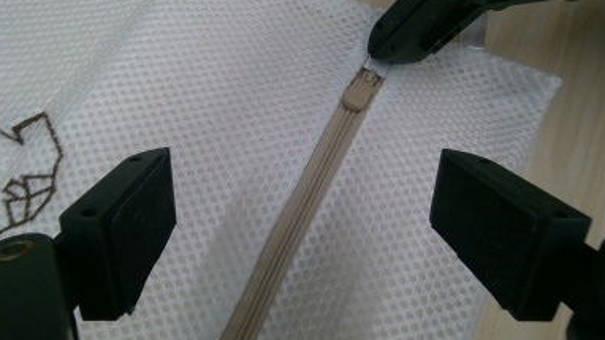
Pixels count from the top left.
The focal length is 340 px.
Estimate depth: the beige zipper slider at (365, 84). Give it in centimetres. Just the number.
16.3
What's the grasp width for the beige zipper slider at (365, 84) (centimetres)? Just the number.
1.2
